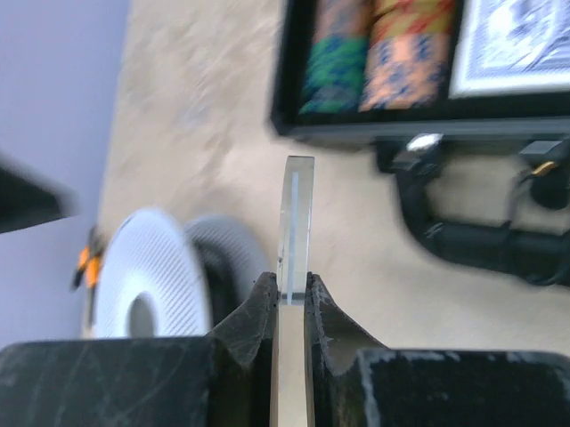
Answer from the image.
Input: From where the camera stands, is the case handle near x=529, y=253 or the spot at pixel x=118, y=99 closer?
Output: The case handle near x=529, y=253
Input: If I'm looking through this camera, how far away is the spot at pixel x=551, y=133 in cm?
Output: 13.8 centimeters
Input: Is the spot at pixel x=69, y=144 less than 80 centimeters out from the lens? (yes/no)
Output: Yes
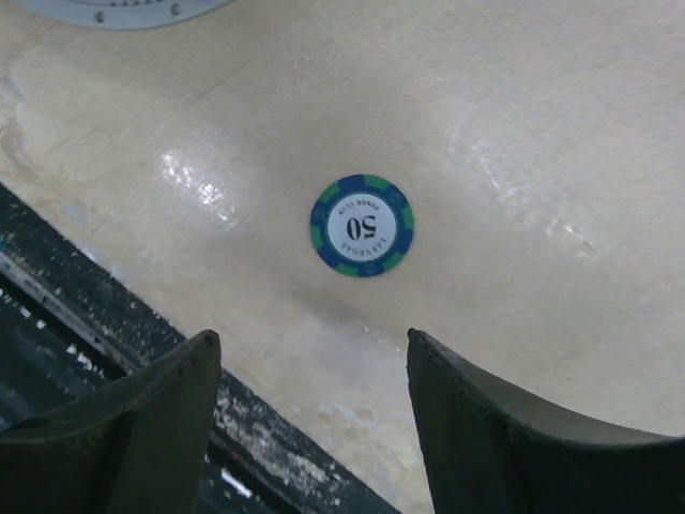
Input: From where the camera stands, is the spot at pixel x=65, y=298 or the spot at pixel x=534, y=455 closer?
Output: The spot at pixel x=534, y=455
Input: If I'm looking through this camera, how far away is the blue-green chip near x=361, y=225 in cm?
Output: 18.2 centimeters
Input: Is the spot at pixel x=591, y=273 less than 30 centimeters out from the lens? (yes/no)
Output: Yes
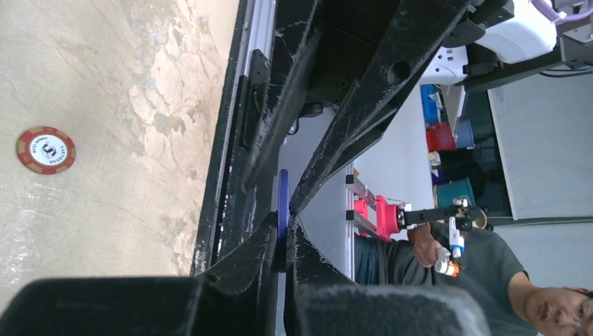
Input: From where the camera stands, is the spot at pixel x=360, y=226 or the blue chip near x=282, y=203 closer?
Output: The blue chip near x=282, y=203
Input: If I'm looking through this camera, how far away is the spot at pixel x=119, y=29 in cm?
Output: 32.1 centimeters
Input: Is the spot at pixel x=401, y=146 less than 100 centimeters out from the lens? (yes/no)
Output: No
